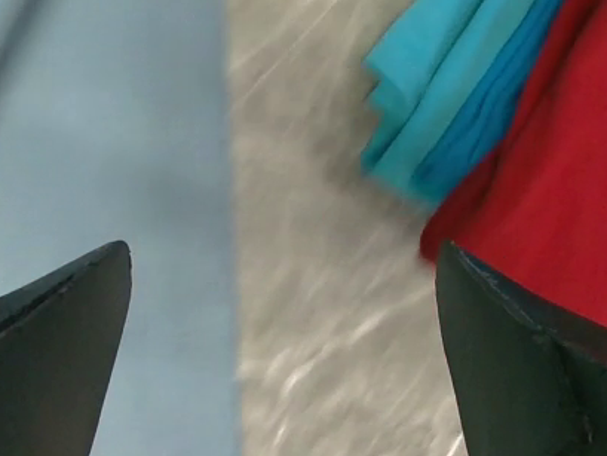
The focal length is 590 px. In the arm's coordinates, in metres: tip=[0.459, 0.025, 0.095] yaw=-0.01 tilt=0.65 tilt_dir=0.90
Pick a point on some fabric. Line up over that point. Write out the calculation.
Fabric: at (20, 116)
Where the gripper would land: (197, 160)
Offset right in the image: about -0.057 m
Offset up in the image: about 0.023 m
Image right, in the arm's axes = (cos(yaw), sin(yaw)) = (cos(-0.01), sin(-0.01)) = (1.000, -0.010)
Image up, in the arm's axes = (-sin(yaw), cos(yaw)) = (0.010, 1.000)
Move = offset right * image right + offset up * image up = -0.057 * (1.000, -0.010) + 0.023 * (0.010, 1.000) = (-0.057, 0.024) m
Target = tip + move = (0.459, 0.025) + (-0.057, 0.024) = (0.402, 0.049) m
Length of the move = sqrt((-0.057)^2 + 0.024^2) = 0.062 m
Lined up before the move (within 0.02 m)? 0.062 >= 0.02, so no
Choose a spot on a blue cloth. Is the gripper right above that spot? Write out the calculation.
Blue cloth: at (486, 116)
Where the gripper would land: (197, 160)
Offset right in the image: about 0.110 m
Offset up in the image: about 0.011 m
Image right, in the arm's axes = (cos(yaw), sin(yaw)) = (cos(-0.01), sin(-0.01)) = (1.000, -0.010)
Image up, in the arm's axes = (-sin(yaw), cos(yaw)) = (0.010, 1.000)
Move = offset right * image right + offset up * image up = 0.110 * (1.000, -0.010) + 0.011 * (0.010, 1.000) = (0.110, 0.010) m
Target = tip + move = (0.459, 0.025) + (0.110, 0.010) = (0.569, 0.035) m
Length of the move = sqrt(0.110^2 + 0.010^2) = 0.110 m
Lined up (within 0.02 m)? 0.110 >= 0.02, so no
